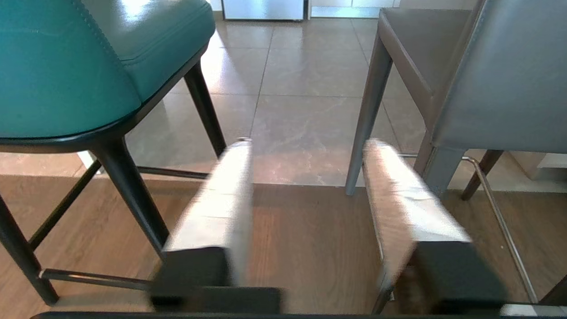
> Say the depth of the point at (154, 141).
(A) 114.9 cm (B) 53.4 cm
(A)
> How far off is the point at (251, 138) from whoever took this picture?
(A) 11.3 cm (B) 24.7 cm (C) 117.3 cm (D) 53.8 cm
(C)
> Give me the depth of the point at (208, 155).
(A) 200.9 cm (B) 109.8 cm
(B)
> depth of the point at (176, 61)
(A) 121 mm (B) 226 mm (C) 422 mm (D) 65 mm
(C)
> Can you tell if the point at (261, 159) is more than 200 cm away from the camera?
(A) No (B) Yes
(A)
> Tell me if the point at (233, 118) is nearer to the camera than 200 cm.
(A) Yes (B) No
(A)
